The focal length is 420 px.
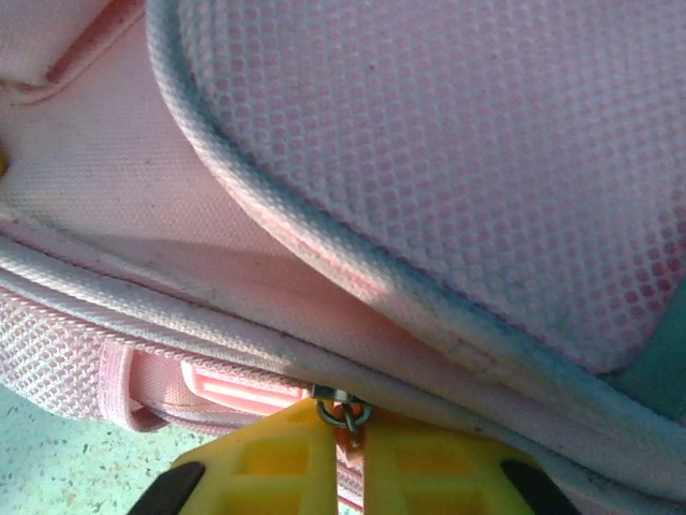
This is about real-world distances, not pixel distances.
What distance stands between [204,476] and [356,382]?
2.7 centimetres

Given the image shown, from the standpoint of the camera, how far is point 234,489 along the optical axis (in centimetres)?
5.8

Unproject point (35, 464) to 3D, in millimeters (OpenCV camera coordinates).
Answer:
(-149, 98, 201)

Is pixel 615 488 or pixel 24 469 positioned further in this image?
pixel 24 469

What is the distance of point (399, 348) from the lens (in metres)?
0.071

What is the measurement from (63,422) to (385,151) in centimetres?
21.4

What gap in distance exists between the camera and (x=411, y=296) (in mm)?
63

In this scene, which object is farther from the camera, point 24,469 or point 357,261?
point 24,469

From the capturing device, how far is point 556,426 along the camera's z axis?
6.9 cm

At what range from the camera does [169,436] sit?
185mm

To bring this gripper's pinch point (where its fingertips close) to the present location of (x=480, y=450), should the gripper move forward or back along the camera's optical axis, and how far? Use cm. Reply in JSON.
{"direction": "back", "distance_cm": 2.7}

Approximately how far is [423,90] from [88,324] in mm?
75

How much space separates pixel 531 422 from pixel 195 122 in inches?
2.90

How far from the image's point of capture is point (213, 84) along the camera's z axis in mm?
66

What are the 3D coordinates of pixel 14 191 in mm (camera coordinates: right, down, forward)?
(-62, -13, 78)

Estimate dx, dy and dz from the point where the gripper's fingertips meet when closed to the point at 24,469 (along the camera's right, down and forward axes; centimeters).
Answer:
(-15.7, 6.6, 10.9)

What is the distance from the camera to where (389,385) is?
0.073m

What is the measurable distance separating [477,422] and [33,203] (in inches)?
3.56

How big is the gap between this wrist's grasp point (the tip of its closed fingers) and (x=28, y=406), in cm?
19.5

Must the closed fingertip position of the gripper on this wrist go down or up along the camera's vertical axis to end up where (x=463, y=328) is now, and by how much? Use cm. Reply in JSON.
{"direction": "up", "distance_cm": 2.5}

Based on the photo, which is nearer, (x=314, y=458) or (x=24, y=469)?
(x=314, y=458)

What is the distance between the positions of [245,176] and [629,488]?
0.084 m

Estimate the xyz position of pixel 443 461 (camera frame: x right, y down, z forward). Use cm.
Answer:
(1.5, 3.1, 6.5)

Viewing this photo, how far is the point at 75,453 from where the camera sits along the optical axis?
0.196 meters

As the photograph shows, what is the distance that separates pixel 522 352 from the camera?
62mm
